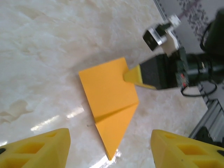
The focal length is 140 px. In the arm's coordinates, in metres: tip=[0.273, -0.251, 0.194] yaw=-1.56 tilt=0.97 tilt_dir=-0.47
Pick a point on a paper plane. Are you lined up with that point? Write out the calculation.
Paper plane: at (108, 101)
Spot straight below the gripper: (51, 135)
Gap right in the image ≈ 0.080 m
Gap up in the image ≈ 0.060 m
Image right, in the arm's axes = (cos(yaw), sin(yaw)) = (cos(-1.56), sin(-1.56)) = (0.011, -1.000)
Image up, in the arm's axes = (-sin(yaw), cos(yaw)) = (1.000, 0.011)
Move = gap right · image right + gap up · image up = 0.080 · (0.011, -1.000) + 0.060 · (1.000, 0.011) = (0.061, -0.079) m
Goal = tip + move = (0.273, -0.251) + (0.061, -0.079) = (0.334, -0.330) m
Distance to move = √(0.061² + (-0.079)²) = 0.100 m
Lined up (within 0.02 m)? 0.100 ≥ 0.02, so no
